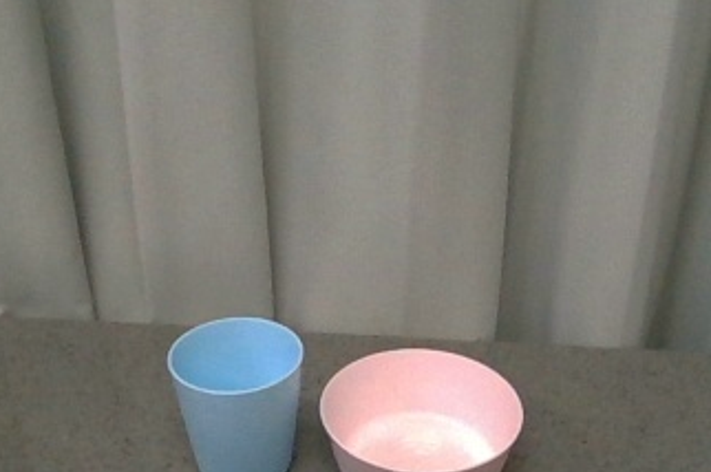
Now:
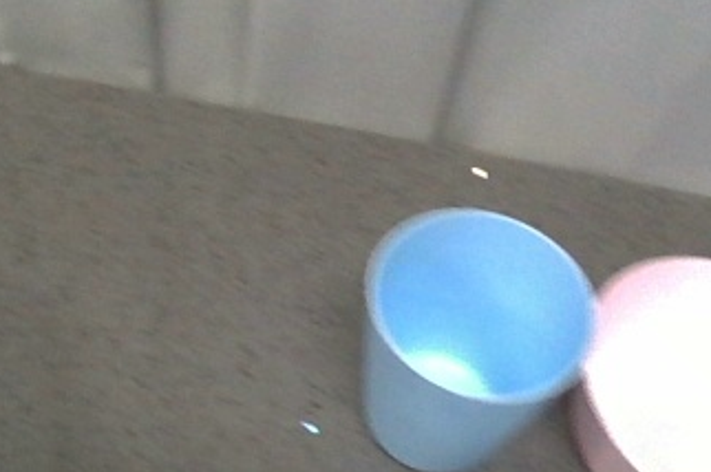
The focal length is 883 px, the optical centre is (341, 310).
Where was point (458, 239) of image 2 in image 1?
[233, 335]
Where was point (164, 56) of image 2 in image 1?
[97, 294]
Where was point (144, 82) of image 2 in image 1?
[86, 314]
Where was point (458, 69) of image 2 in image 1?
[276, 276]
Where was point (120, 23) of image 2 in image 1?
[67, 274]
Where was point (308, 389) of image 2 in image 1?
[165, 457]
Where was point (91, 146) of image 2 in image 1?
[48, 350]
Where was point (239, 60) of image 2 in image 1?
[140, 288]
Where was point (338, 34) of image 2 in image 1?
[192, 259]
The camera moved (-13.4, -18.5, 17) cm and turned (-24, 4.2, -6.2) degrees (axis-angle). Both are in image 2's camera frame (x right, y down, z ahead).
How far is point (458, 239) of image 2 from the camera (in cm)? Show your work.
Match in image 1: (233, 335)
Lens distortion: small
With the camera's turn undone = (233, 335) rotated by (24, -4.2, 6.2) degrees = (173, -73)
Shift in y = -73 − 239 = -312 px
Pixels from centre = -73 − 310 = -383 px
Depth = (focal length × move down − pixels from centre × move ahead) / shift = (883 × (-18.5) − (-383) × 17) / (-312) = (-16335.5 − (-6511)) / (-312) = -9824.5 / (-312) = 31.5 cm
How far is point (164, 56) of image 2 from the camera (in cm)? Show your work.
Match in image 1: (97, 294)
Lens distortion: small
With the camera's turn undone = (97, 294) rotated by (24, -4.2, 6.2) degrees = (19, -143)
Shift in y = -143 − 56 = -199 px
Pixels from centre = -143 − 310 = -453 px
Depth = (focal length × move down − pixels from centre × move ahead) / shift = (883 × (-18.5) − (-453) × 17) / (-199) = (-16335.5 − (-7701)) / (-199) = -8634.5 / (-199) = 43.4 cm
